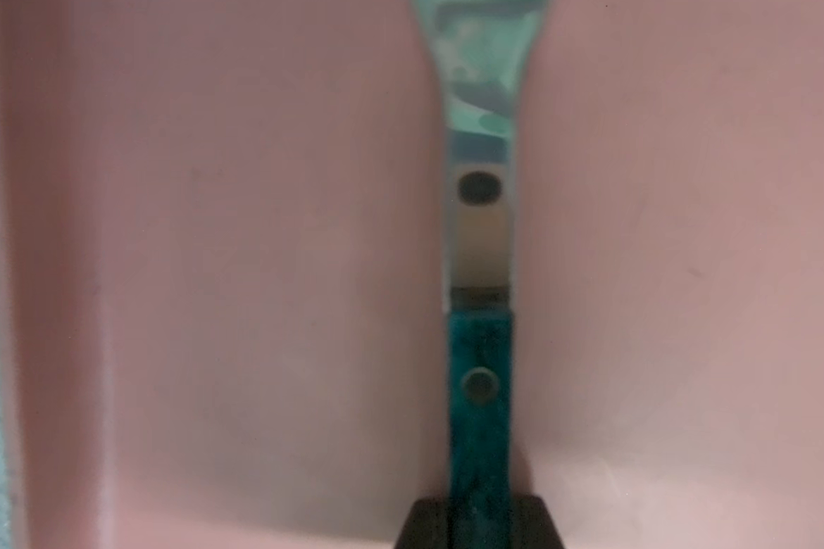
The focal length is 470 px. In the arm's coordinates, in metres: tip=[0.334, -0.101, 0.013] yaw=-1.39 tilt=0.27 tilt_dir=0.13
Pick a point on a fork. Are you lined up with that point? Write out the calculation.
Fork: at (478, 392)
Spot straight below the gripper: (479, 515)
Offset right in the image ≈ -0.001 m
Offset up in the image ≈ 0.029 m
Image right, in the arm's axes = (cos(yaw), sin(yaw)) = (cos(-1.39), sin(-1.39)) = (0.180, -0.984)
Image up, in the arm's axes = (-sin(yaw), cos(yaw)) = (0.984, 0.180)
Move = offset right × image right + offset up × image up = -0.001 × (0.180, -0.984) + 0.029 × (0.984, 0.180) = (0.028, 0.006) m
New position = tip + move = (0.334, -0.101) + (0.028, 0.006) = (0.362, -0.095) m
Length of the move = √(0.028² + 0.006²) = 0.029 m
Lined up (within 0.02 m)? 0.029 ≥ 0.02, so no
